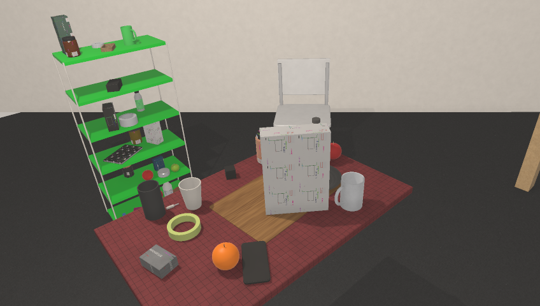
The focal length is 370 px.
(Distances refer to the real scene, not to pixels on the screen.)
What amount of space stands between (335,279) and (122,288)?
122.1 cm

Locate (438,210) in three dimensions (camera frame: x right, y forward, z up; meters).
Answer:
(1.169, 2.551, -0.400)

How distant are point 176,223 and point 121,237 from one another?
0.168m

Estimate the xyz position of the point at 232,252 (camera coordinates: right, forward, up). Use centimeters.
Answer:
(-9.7, 96.0, -26.0)

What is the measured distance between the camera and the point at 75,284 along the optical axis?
215.6 centimetres

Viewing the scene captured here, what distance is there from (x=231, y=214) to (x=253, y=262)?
0.230 meters

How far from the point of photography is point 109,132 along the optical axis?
225.0 centimetres

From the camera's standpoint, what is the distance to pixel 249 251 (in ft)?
3.365

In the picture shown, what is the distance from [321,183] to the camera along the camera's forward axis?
44.09 inches

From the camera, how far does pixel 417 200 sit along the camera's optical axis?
265.9 centimetres

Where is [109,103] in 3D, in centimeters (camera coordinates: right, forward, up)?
(-98.4, 225.8, 30.3)

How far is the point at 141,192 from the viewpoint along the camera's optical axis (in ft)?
3.690

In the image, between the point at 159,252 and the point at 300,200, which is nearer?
the point at 159,252

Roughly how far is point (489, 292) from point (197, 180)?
5.650 ft

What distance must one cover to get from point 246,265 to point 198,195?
0.316 metres

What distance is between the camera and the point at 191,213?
1201 millimetres

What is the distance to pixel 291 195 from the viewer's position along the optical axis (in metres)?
1.136

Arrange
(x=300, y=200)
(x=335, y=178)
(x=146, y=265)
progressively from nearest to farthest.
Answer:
(x=146, y=265) < (x=300, y=200) < (x=335, y=178)

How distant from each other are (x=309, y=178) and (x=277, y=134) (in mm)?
177

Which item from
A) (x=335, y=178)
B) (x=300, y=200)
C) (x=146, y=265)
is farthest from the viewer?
(x=335, y=178)

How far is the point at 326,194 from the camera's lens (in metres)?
1.143

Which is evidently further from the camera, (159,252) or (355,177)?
(355,177)
